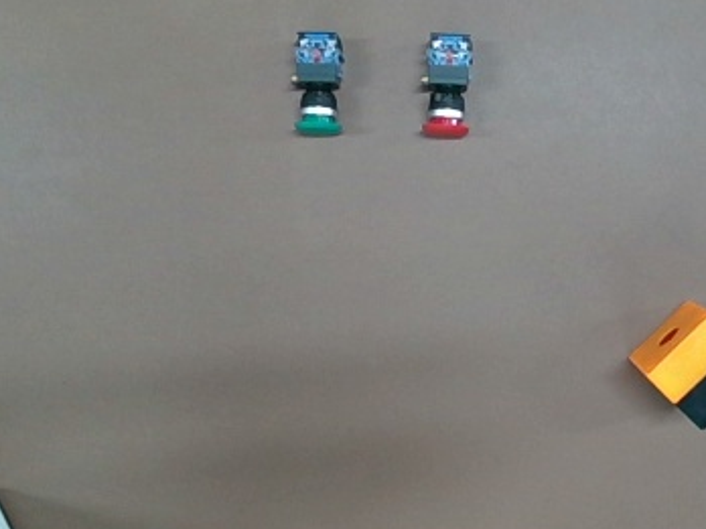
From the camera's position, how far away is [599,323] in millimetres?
660

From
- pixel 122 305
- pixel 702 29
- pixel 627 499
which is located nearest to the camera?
pixel 702 29

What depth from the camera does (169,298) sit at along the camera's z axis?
71.3 centimetres

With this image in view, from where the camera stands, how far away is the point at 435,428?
0.689 meters

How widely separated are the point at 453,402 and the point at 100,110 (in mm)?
393

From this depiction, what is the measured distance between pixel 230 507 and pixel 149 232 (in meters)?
0.257

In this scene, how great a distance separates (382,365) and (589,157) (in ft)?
0.831

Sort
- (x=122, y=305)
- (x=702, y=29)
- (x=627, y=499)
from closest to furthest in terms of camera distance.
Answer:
(x=702, y=29)
(x=627, y=499)
(x=122, y=305)

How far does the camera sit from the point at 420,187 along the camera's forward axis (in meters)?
0.673

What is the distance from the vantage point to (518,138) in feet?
2.156

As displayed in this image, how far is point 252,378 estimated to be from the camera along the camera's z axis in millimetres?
709

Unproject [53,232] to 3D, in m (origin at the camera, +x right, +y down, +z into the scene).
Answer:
(-0.257, -0.027, 0.723)

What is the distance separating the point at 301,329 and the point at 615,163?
306 mm

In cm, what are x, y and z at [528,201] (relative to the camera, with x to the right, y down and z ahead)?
(15.0, -5.3, 66.0)

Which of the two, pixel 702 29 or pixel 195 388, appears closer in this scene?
pixel 702 29

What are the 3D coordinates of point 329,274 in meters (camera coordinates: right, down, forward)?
(-0.019, 0.009, 0.691)

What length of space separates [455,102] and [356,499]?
14.17 inches

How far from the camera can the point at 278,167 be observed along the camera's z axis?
2.261ft

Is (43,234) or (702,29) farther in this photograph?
(43,234)

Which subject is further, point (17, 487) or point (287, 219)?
point (17, 487)

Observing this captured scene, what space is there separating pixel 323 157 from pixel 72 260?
24.0cm

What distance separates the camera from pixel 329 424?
2.306ft

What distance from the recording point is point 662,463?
66.2 cm
